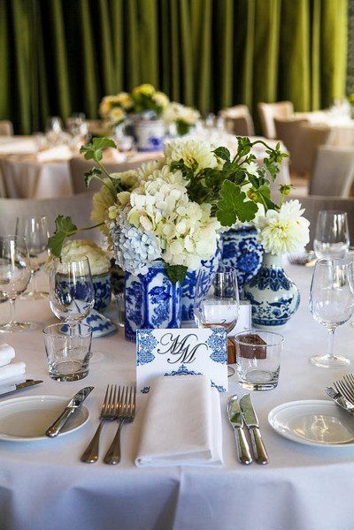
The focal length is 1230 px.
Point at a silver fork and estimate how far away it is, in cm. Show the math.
Location: (121, 419)
Edges: (111, 463), (131, 386)
Size in pixels = sqrt((131 - 111)^2 + (463 - 386)^2) = 80 px
Real size: about 12.7 cm
Depth = focal length * real size / size in pixels = 1230 * 12.7 / 80 = 195.3 cm
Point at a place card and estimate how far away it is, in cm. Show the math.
Location: (181, 355)
Edges: (136, 356), (227, 355)
Size in pixels = sqrt((227 - 136)^2 + (356 - 355)^2) = 91 px
Real size: about 15.0 cm
Depth = focal length * real size / size in pixels = 1230 * 15.0 / 91 = 202.7 cm
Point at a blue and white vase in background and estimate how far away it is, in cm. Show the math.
Location: (151, 301)
Edges: (134, 340), (163, 263)
Size in pixels = sqrt((163 - 134)^2 + (340 - 263)^2) = 82 px
Real size: about 15.0 cm
Depth = focal length * real size / size in pixels = 1230 * 15.0 / 82 = 225.0 cm
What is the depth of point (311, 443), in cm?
181.1
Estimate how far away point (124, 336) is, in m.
2.299
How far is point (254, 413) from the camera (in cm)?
191.7
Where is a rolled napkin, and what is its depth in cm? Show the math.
Location: (181, 424)
Edges: (172, 465), (193, 375)
Size in pixels = sqrt((193 - 172)^2 + (465 - 375)^2) = 92 px
Real size: about 13.9 cm
Depth = focal length * real size / size in pixels = 1230 * 13.9 / 92 = 185.8 cm
